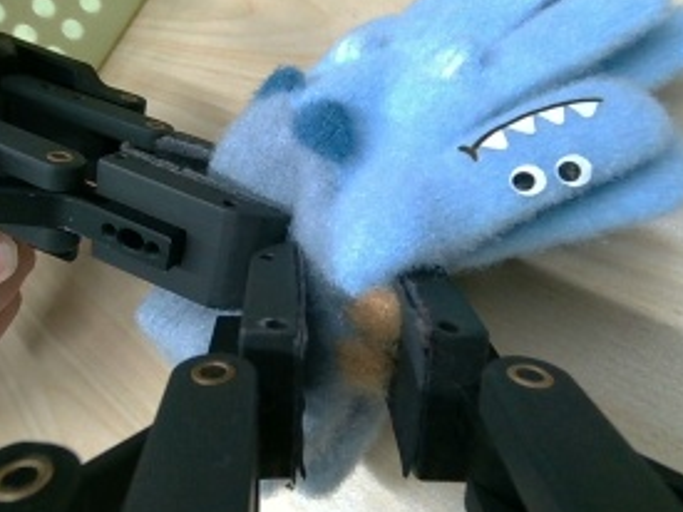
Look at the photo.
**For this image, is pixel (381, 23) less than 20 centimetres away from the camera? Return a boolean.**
true

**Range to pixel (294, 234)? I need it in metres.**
0.101 metres

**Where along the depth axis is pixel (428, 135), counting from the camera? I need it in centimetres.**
9.2 centimetres

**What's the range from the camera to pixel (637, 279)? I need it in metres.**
0.117 metres

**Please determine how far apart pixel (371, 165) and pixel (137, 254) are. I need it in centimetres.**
5.2 centimetres

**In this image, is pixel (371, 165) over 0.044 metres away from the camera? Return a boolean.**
true

